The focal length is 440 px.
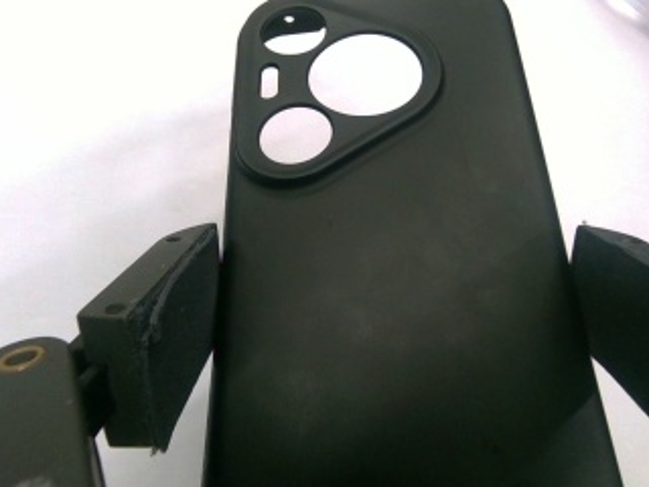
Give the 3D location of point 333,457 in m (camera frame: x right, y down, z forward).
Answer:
(0.002, 0.039, 0.080)

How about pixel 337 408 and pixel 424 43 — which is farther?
pixel 424 43

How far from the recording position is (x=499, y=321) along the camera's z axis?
0.085 m

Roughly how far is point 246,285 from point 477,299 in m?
0.048

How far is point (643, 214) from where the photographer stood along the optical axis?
22.1 centimetres

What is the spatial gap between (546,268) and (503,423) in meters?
0.032

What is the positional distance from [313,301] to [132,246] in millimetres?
111

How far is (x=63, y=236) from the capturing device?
173 millimetres

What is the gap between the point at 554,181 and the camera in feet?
0.726

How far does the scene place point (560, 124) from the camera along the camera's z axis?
239 mm

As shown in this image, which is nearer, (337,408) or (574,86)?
(337,408)

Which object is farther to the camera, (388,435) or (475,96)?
(475,96)

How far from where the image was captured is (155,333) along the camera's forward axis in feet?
0.228

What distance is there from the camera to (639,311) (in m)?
0.074

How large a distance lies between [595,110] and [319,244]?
0.235 metres

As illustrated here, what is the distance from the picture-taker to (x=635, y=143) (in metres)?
0.242

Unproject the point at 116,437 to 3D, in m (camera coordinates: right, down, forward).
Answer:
(-0.033, 0.031, 0.072)

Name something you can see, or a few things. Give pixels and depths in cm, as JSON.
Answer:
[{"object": "case", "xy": [396, 274], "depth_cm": 9.1}]
